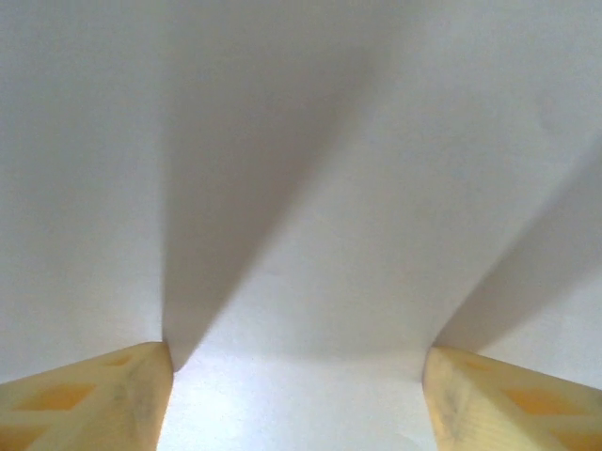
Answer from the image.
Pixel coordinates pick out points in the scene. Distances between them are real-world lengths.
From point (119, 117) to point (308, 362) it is 71 millimetres.
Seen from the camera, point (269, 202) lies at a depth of 79 millimetres.
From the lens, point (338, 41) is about 67 millimetres away.
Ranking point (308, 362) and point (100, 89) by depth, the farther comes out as point (308, 362).
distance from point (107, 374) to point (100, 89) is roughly 56 millimetres
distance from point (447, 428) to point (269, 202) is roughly 63 millimetres
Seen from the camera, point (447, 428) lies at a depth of 81 millimetres.
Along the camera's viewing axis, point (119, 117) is 72 millimetres out.
